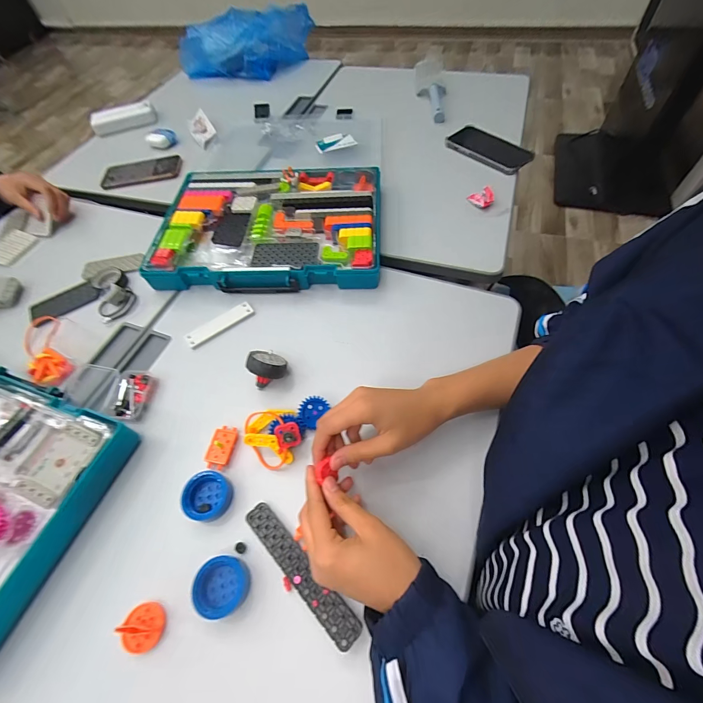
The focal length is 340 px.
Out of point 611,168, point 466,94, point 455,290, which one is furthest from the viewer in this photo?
point 611,168

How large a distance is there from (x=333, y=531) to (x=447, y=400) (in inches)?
6.31

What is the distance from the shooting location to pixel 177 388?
0.45 m

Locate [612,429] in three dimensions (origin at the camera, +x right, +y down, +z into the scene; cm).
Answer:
(13.6, 4.0, 17.9)

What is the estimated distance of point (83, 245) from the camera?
65.9 cm

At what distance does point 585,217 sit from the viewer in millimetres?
1417

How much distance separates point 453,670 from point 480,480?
16.2cm

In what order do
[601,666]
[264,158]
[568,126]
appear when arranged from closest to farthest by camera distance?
[601,666], [264,158], [568,126]

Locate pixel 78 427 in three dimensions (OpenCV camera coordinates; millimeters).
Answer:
(-302, 84, 381)

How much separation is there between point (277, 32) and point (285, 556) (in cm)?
125.7

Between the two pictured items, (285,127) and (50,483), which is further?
(285,127)

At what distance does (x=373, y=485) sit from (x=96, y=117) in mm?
1070

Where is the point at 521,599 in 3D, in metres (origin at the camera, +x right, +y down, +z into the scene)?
(0.105, 0.153, 0.213)

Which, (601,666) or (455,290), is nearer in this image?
(601,666)

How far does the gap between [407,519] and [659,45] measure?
2.00 m

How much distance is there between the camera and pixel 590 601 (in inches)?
6.82

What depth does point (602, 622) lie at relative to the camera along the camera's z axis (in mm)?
161

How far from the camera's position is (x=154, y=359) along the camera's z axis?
48.3 centimetres

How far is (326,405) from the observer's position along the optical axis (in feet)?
1.34

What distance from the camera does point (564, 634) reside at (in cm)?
17.4

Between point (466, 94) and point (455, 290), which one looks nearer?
point (455, 290)

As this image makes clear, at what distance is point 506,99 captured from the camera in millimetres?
816

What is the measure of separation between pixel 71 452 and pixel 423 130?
0.82m
